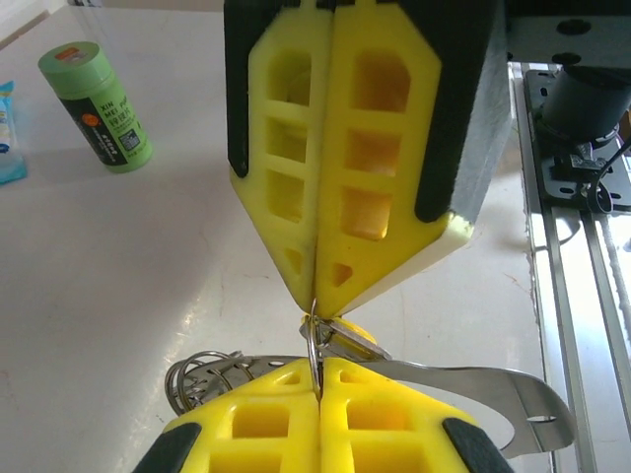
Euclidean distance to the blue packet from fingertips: 17.5 inches
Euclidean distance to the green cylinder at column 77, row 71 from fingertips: 12.8 inches
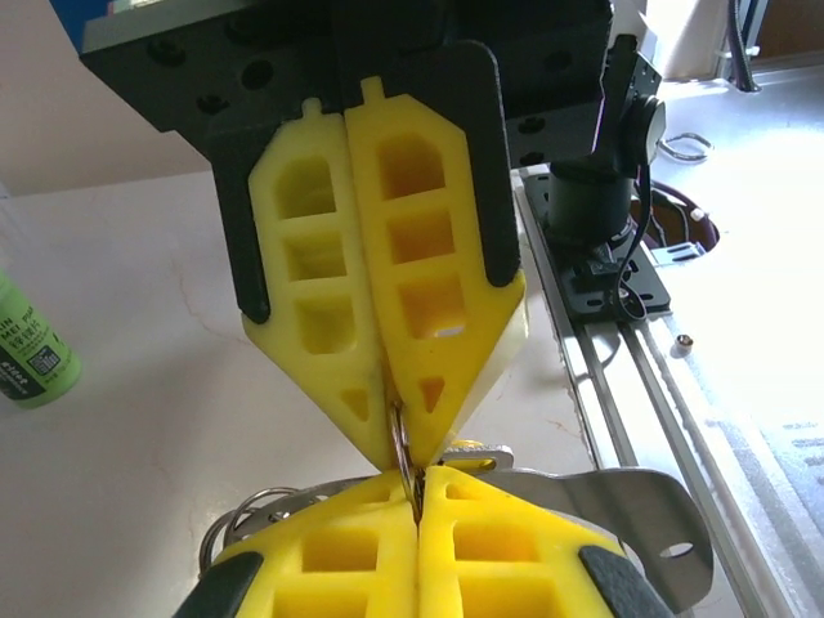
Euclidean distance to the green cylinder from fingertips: 14.5 inches
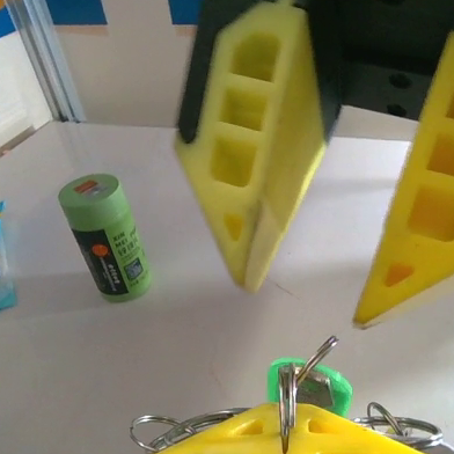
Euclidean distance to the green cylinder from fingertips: 12.0 inches
